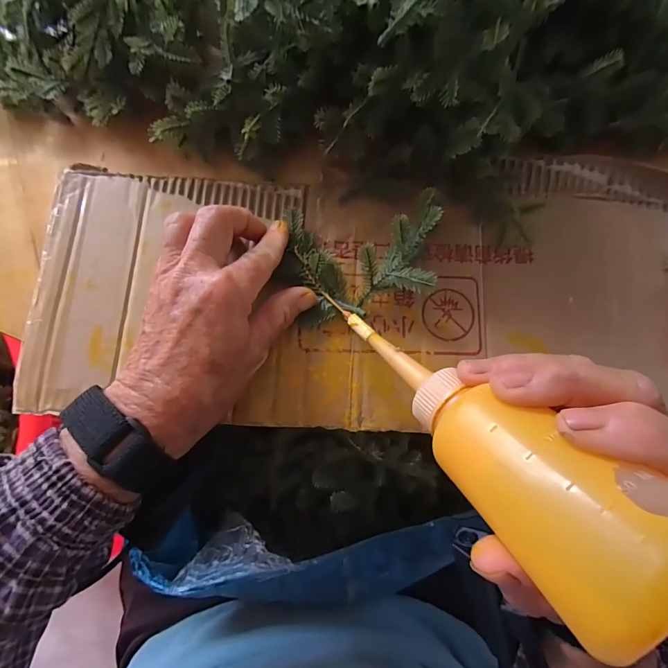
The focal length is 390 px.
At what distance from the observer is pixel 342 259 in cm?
26.9

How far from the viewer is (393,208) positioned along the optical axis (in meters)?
0.273

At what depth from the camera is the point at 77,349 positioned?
0.818 ft

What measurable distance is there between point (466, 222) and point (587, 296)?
96mm

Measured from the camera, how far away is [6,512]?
0.543ft

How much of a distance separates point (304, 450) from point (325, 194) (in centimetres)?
22.1

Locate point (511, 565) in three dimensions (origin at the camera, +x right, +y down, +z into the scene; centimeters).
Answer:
(5.7, 7.5, 12.5)

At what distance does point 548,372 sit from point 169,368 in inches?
6.67

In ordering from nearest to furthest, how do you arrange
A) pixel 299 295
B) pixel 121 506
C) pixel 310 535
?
1. pixel 121 506
2. pixel 299 295
3. pixel 310 535

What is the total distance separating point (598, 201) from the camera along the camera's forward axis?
10.95 inches

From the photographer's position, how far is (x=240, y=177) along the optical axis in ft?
0.930

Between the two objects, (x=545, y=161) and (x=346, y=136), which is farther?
(x=545, y=161)

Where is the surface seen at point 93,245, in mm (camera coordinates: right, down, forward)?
(-166, -61, 268)

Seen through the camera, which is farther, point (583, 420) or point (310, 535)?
point (310, 535)

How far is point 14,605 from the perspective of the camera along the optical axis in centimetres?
15.8

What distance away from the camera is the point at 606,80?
25.0 cm

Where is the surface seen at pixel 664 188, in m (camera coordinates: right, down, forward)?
(0.236, -0.104, 0.276)

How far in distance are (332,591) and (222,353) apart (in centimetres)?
24.0

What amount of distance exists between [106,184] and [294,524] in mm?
336

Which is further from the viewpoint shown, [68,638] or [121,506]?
[68,638]

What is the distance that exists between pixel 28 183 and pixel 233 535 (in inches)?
12.66

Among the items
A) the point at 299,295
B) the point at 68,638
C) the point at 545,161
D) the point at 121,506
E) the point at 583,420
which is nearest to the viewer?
the point at 583,420

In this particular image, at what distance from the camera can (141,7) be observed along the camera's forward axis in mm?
254
